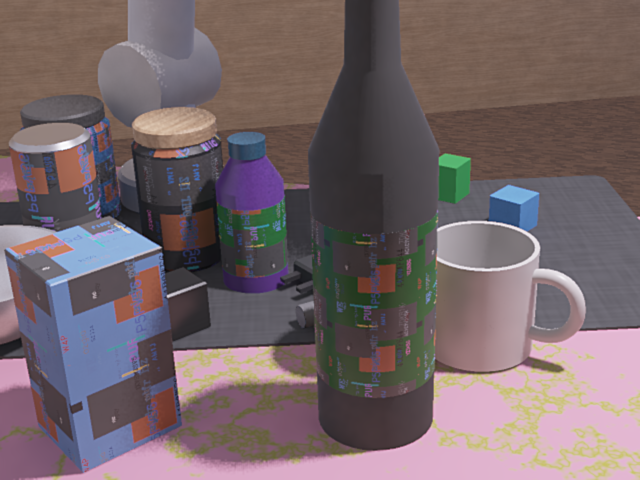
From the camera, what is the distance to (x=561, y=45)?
3.87 m

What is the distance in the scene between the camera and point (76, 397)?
562mm

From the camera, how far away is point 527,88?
3.92 meters

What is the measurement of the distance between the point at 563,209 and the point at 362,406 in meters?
0.41

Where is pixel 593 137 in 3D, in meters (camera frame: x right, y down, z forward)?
(1.028, -0.385, 3.562)

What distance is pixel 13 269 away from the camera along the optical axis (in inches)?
22.40

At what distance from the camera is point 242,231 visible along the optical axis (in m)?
0.76

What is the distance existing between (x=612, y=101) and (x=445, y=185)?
10.684 feet

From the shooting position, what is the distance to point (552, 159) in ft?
11.05

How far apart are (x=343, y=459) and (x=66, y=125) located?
1.293 feet

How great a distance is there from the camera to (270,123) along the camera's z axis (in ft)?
12.46

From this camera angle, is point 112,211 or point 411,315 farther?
point 112,211

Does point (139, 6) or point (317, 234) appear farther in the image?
point (139, 6)

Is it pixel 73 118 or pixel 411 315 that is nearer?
pixel 411 315

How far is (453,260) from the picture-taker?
71.1 cm

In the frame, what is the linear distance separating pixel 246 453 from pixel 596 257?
1.250ft

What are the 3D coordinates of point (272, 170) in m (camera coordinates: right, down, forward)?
(-0.038, -0.056, 0.757)

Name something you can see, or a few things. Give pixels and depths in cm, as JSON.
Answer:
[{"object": "bottle", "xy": [251, 217], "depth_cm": 75.1}, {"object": "cube", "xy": [514, 207], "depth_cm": 85.3}]
